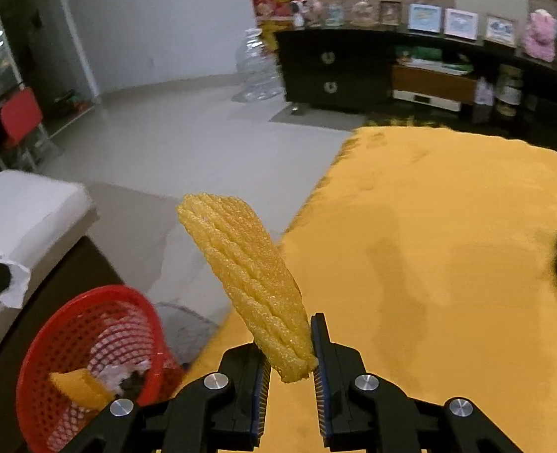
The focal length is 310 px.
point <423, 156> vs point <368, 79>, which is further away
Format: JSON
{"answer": "point <368, 79>"}
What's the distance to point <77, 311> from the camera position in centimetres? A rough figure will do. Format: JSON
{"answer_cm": 30}
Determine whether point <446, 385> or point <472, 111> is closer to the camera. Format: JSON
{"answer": "point <446, 385>"}
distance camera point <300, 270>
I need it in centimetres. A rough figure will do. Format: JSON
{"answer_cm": 28}
